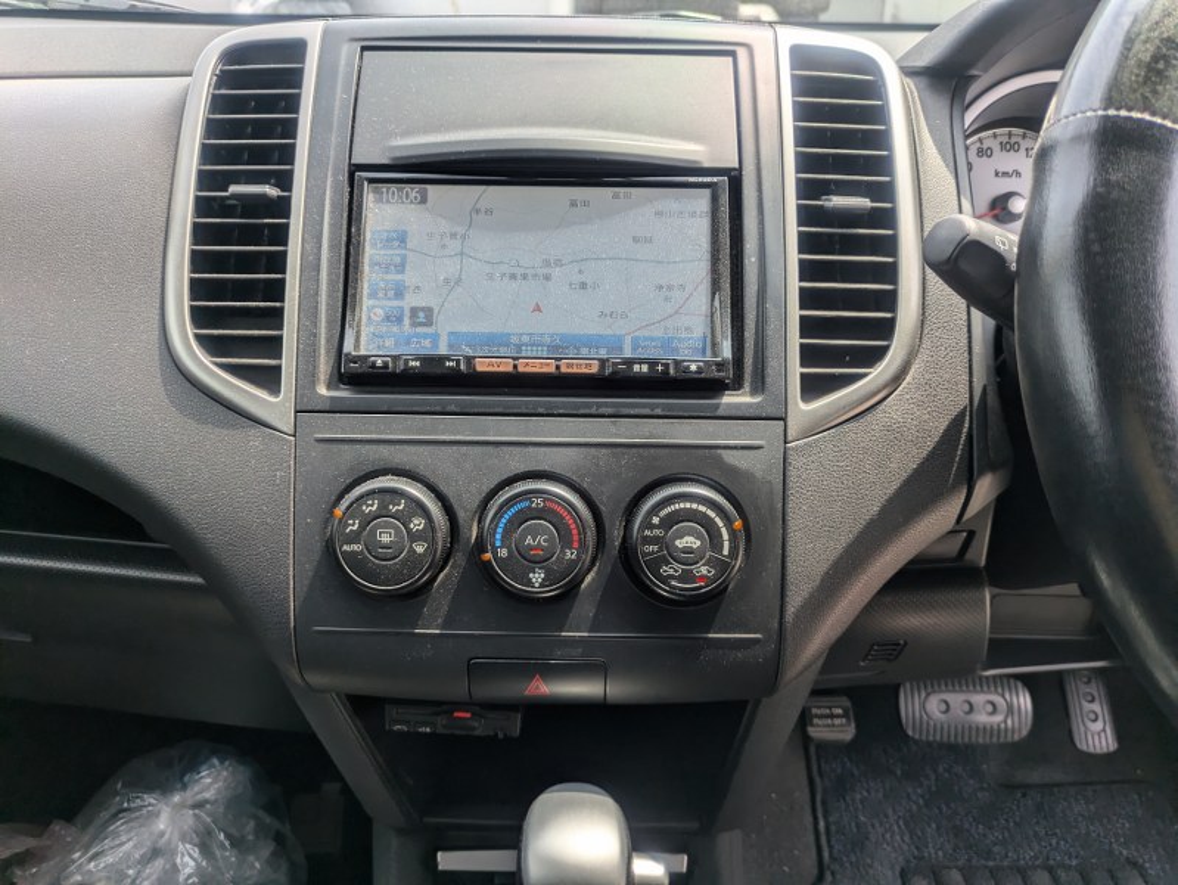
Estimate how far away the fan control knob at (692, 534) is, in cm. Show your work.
Edge pixels: (684, 480), (684, 603)
Actual size ≈ 5.3 cm
Size in pixels = 603 - 480 = 123 px
Focal length ≈ 850 px
Distance from the camera = focal length * actual size / size in pixels = 850 * 5.3 / 123 = 36.6 cm
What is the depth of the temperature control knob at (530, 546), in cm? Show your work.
Edge pixels: (538, 479), (538, 599)
Actual size ≈ 5.2 cm
Size in pixels = 599 - 479 = 120 px
Distance from the camera = focal length * actual size / size in pixels = 850 * 5.2 / 120 = 36.8 cm
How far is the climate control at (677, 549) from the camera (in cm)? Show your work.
Edge pixels: (684, 480), (684, 603)
Actual size ≈ 5.3 cm
Size in pixels = 603 - 480 = 123 px
Distance from the camera = focal length * actual size / size in pixels = 850 * 5.3 / 123 = 36.6 cm
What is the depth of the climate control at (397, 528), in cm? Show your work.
Edge pixels: (329, 535), (450, 535)
Actual size ≈ 5.3 cm
Size in pixels = 450 - 329 = 121 px
Distance from the camera = focal length * actual size / size in pixels = 850 * 5.3 / 121 = 37.2 cm
